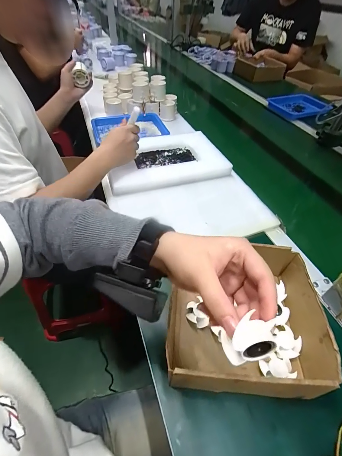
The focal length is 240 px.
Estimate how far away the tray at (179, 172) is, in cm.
65.6
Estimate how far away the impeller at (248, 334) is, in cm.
16.7
